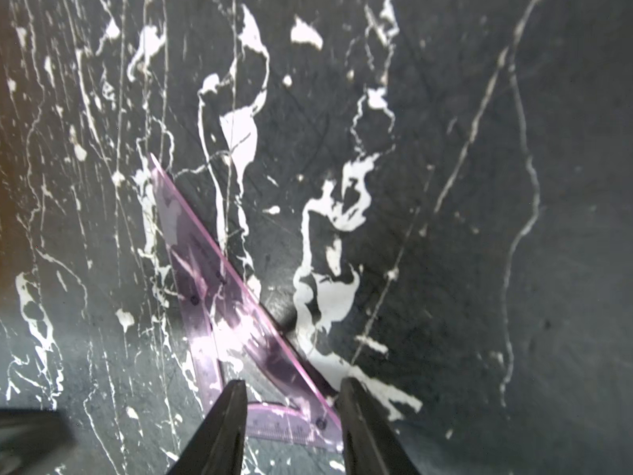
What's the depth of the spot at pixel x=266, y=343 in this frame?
~10 centimetres.
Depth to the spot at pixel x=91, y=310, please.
~13 centimetres.
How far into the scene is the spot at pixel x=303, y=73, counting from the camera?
~9 centimetres.
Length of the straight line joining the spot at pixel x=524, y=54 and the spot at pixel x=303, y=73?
~6 centimetres.
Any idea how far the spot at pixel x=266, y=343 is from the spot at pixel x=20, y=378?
~19 centimetres.
